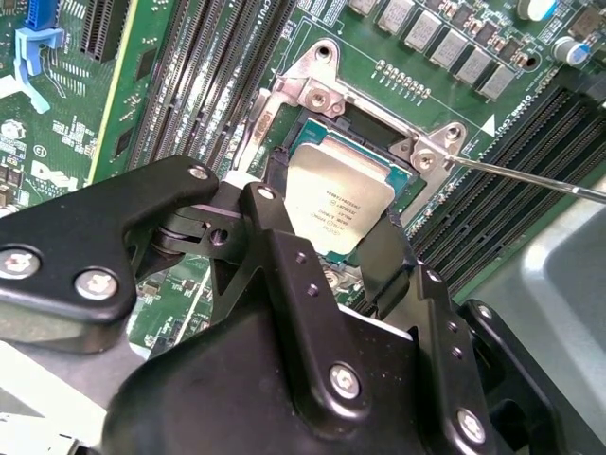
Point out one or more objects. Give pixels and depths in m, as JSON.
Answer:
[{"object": "cpu", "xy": [336, 203], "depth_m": 0.150}]

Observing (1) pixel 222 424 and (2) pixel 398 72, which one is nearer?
(1) pixel 222 424

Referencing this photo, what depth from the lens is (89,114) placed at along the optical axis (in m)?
0.14

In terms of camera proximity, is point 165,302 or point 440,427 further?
point 165,302

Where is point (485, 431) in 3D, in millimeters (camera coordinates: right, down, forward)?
(35, 39, 70)

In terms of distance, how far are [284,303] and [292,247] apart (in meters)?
0.02

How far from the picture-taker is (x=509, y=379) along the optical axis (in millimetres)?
101

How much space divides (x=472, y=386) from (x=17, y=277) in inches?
3.48

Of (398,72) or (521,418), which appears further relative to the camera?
(398,72)

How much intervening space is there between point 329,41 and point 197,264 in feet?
0.38

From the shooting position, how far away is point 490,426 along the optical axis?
7.3cm

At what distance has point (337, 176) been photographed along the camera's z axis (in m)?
0.14

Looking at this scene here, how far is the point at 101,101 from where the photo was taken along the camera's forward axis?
139 millimetres

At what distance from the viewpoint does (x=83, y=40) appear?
0.12 m

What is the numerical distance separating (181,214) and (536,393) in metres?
0.10

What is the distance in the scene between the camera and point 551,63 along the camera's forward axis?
125 mm

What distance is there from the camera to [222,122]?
13.9 centimetres

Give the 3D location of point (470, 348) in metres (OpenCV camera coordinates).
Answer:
(0.042, 0.031, 0.092)
